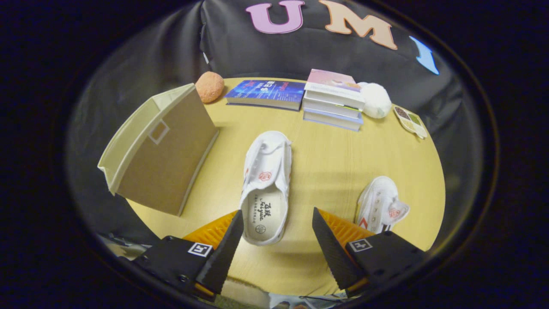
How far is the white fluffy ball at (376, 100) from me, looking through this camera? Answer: 31.0 cm.
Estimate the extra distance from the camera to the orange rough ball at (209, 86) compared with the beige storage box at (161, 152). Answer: 24.4 cm.
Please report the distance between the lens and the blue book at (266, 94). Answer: 40.7 cm.
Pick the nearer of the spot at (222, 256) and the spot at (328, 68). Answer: The spot at (222, 256).
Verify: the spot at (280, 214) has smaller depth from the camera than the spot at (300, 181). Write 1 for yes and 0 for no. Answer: 1
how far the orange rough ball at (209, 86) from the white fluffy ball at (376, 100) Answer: 57.8 cm.
